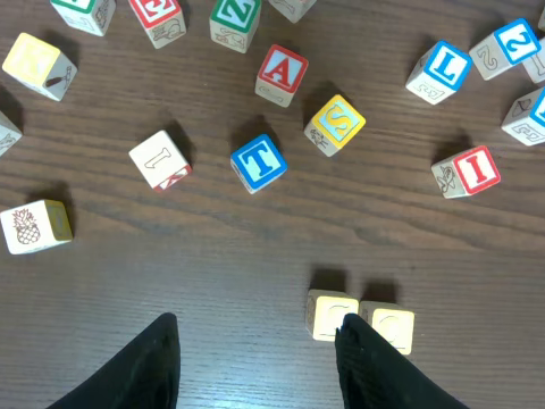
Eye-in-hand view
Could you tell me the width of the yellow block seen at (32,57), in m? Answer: 0.03 m
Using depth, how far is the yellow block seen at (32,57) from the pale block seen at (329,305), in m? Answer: 0.27 m
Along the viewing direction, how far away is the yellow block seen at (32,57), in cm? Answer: 25 cm
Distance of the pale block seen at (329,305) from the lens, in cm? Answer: 26 cm
